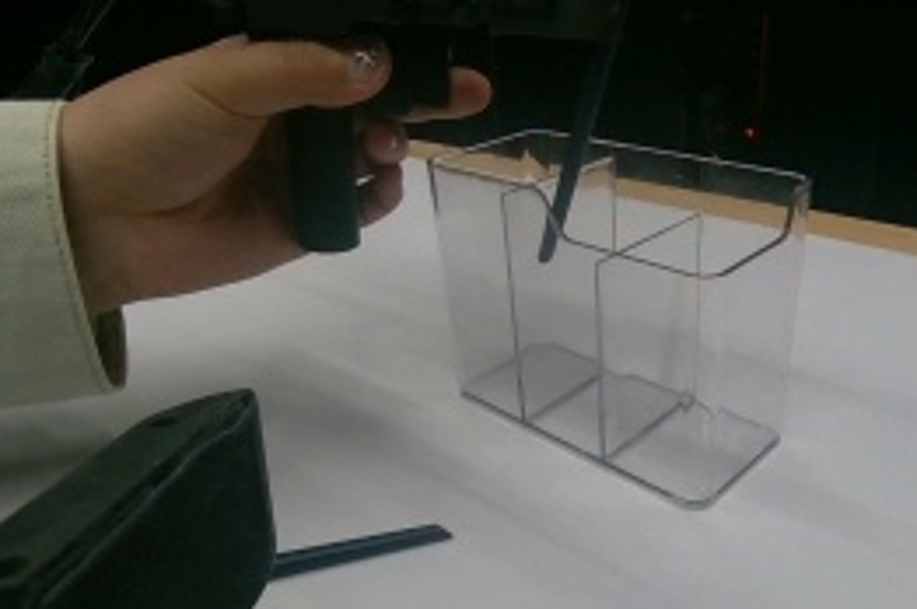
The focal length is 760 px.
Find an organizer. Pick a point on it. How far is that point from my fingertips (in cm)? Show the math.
Where the fingertips would meet: at (629, 408), depth: about 11.2 cm
Organizer: at (624, 302), depth: about 23.9 cm
Ahead = object depth - fingertip depth = 23.9 - 11.2 = 12.7 cm
Right of the fingertips: about 0.9 cm
Down from the fingertips: about -2.6 cm
Distance = sqrt(ahead^2 + right^2 + down^2) = sqrt(12.7^2 + 0.9^2 + (-2.6)^2) = 13.0 cm
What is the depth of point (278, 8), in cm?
22.3
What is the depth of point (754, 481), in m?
0.27
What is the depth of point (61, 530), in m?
0.06
